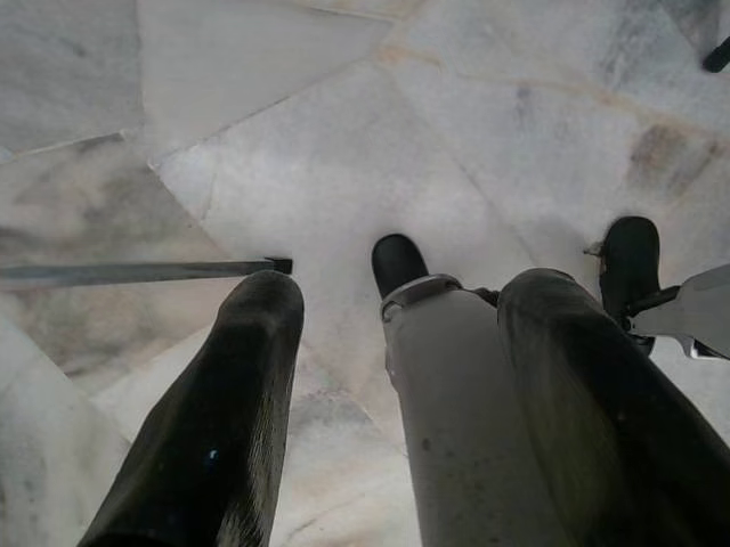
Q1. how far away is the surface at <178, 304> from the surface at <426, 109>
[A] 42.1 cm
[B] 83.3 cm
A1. A

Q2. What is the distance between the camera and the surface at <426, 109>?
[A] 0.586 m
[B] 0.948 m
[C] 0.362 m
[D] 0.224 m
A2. A

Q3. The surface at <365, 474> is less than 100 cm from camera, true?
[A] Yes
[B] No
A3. A

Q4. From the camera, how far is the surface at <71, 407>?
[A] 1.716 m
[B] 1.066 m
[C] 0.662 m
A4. C

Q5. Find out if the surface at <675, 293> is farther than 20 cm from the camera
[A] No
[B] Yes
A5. B

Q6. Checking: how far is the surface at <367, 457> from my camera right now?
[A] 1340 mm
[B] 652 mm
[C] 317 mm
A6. B

